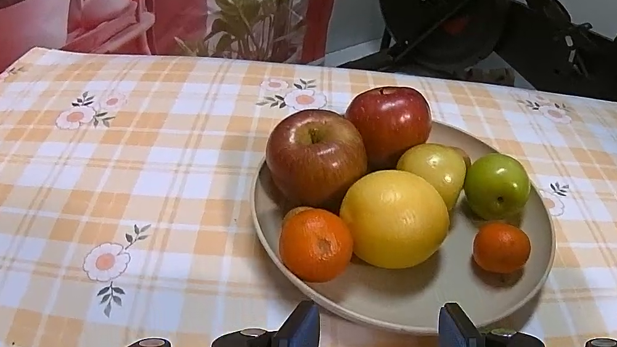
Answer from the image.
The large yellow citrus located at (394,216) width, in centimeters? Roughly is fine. 6 cm
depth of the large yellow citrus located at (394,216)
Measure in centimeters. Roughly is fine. 24 cm
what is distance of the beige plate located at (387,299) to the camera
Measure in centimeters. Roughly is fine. 26 cm
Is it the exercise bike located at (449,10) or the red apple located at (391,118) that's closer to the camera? the red apple
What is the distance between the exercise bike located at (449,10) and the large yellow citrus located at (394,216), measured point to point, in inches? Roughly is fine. 49 in
